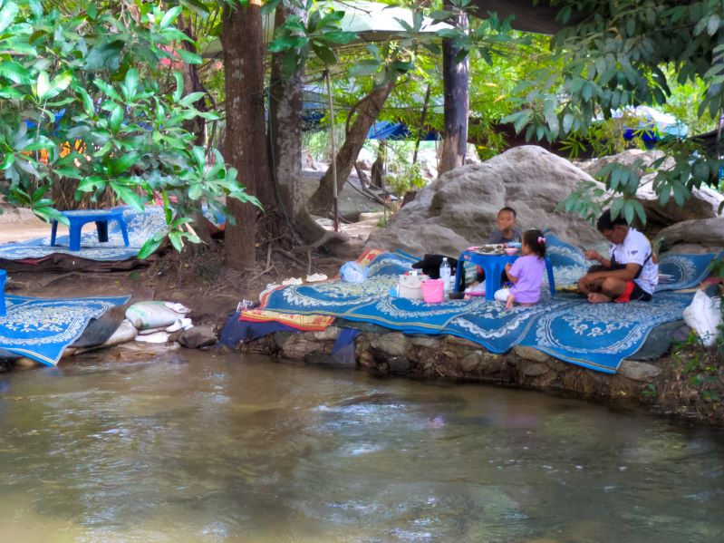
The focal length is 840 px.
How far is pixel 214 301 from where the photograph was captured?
8.48 m

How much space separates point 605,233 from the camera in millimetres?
6675

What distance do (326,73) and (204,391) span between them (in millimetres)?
4284

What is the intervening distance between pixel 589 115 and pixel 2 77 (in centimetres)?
317

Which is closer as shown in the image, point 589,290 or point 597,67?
point 597,67

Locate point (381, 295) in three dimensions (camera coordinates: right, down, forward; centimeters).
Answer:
(18, 21, 761)

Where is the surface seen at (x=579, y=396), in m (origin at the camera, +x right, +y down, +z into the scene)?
(1.60, 0.92, 6.14)

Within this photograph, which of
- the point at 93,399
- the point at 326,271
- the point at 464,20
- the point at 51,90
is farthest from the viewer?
the point at 464,20

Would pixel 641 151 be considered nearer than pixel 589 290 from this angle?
No

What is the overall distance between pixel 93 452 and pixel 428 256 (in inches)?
143

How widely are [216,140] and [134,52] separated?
9.70 meters

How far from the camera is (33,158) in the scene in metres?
3.09

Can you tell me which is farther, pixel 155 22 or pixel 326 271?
pixel 326 271

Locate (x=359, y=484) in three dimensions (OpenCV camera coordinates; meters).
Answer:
(-0.02, 1.20, 4.69)

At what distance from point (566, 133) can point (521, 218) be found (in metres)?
5.01

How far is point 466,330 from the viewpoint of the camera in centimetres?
665

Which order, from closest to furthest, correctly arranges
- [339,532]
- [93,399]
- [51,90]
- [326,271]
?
[51,90] < [339,532] < [93,399] < [326,271]

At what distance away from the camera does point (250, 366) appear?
7.30m

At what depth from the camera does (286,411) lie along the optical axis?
6.06 metres

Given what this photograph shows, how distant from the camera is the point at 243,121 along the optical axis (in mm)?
8782

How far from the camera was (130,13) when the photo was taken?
149 inches

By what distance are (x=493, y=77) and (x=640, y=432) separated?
991cm

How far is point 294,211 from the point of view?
973 cm
